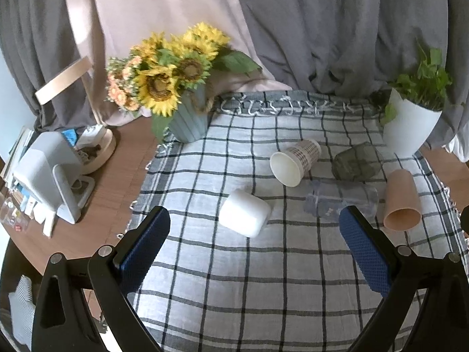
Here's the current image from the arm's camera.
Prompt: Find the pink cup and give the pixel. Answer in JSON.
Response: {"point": [402, 200]}

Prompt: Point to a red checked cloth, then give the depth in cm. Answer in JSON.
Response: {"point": null, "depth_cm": null}

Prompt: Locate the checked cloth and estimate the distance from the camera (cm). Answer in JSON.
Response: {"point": [223, 283], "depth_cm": 26.9}

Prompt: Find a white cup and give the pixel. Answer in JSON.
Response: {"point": [245, 213]}

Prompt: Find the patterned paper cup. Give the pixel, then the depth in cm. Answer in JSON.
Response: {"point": [295, 161], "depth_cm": 35.9}

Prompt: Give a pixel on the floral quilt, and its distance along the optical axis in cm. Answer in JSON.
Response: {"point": null, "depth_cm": null}

